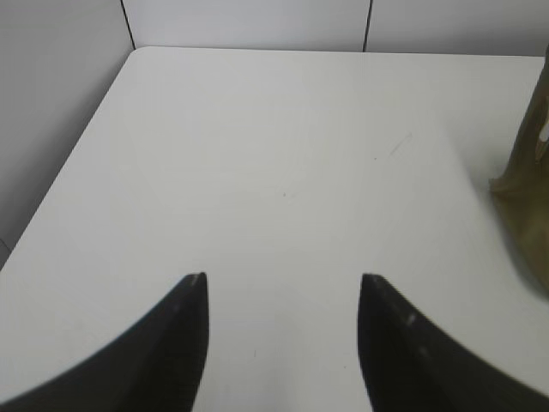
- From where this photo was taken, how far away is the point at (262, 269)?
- 34.8 cm
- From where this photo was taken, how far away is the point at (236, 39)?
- 61.6 cm
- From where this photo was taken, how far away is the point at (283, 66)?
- 58.4 cm
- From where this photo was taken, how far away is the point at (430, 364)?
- 7.5 cm
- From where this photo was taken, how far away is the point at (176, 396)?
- 8.9 cm
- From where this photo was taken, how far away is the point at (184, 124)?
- 49.0 cm
